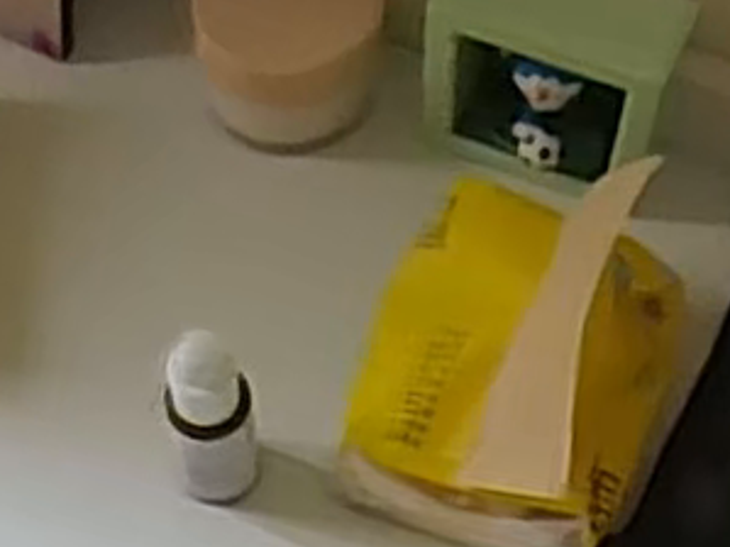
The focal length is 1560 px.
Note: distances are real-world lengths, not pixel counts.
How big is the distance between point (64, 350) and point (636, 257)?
254 mm

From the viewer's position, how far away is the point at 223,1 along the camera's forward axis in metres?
0.676

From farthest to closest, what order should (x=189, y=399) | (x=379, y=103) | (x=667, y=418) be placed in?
1. (x=379, y=103)
2. (x=667, y=418)
3. (x=189, y=399)

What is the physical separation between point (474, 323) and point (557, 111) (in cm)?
13.0

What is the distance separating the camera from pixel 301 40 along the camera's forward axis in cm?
68.0

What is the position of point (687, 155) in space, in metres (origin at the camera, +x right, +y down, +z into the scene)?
(0.135, -0.050, 0.660)

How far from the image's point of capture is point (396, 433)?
1.891ft

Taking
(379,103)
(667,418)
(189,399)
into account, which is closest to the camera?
(189,399)

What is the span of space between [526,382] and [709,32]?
0.180m

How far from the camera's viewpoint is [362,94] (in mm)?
701

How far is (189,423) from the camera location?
56.6 cm

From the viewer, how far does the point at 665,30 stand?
2.010ft

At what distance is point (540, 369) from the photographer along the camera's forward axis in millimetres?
551

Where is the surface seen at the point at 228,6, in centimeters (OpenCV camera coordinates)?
(-6.0, -11.6, 67.6)

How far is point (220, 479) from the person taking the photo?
1.953 feet

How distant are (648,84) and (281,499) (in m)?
0.218

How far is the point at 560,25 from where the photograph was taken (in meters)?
0.622

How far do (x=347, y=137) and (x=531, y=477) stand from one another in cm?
21.3

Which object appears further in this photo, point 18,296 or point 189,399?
point 18,296

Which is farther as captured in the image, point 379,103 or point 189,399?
point 379,103

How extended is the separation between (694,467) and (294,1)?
0.258 m

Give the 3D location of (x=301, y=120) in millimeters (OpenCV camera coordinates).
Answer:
(-28, -68, 692)
